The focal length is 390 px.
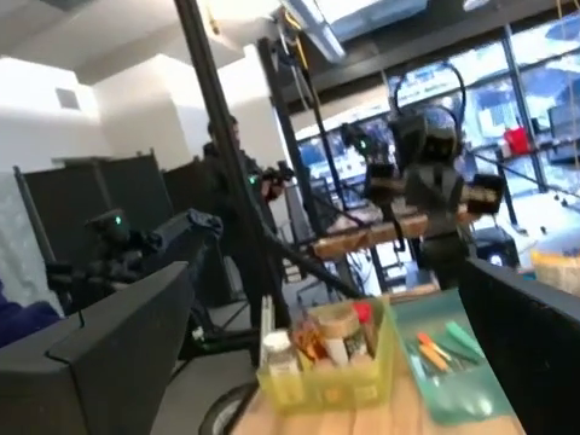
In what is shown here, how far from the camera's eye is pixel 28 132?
11.822ft

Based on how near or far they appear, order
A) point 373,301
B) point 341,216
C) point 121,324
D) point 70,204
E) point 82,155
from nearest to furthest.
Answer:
point 121,324 → point 373,301 → point 341,216 → point 70,204 → point 82,155

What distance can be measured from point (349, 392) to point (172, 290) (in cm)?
51.7

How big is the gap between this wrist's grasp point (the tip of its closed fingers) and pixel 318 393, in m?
0.50

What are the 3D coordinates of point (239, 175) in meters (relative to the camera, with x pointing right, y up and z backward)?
(-0.100, 0.084, -0.800)

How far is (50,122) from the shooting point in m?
3.85

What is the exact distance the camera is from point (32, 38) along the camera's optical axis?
133.76 inches

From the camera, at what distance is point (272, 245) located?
0.81 meters

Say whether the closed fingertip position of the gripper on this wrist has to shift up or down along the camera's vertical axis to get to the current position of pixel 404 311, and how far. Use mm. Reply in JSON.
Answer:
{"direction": "down", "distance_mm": 153}

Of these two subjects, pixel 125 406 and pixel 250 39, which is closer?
pixel 125 406

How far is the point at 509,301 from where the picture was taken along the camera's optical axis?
86 millimetres

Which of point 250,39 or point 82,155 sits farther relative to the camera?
point 250,39

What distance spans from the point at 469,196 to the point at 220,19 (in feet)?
13.56

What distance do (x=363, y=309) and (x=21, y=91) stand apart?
418.8 centimetres

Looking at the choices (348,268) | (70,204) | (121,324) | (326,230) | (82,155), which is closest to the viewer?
(121,324)

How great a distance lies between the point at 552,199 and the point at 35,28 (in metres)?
5.17

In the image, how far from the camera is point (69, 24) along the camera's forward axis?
350.9 cm

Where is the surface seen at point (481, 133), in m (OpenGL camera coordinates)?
(2.148, 0.941, -4.355)

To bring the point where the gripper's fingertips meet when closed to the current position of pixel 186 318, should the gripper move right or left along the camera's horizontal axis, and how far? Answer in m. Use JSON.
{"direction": "left", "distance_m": 0.040}

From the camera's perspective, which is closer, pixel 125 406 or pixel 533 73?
pixel 125 406

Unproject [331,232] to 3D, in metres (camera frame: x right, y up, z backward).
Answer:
(0.213, -0.076, -2.001)

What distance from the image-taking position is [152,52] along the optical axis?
4.16 m

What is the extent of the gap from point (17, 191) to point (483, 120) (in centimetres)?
439.9

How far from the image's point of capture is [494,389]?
0.44 m

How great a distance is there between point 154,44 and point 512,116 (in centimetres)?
395.4

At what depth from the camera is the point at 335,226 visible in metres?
2.11

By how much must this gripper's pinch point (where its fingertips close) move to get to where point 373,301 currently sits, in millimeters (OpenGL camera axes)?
(148, -142, -642)
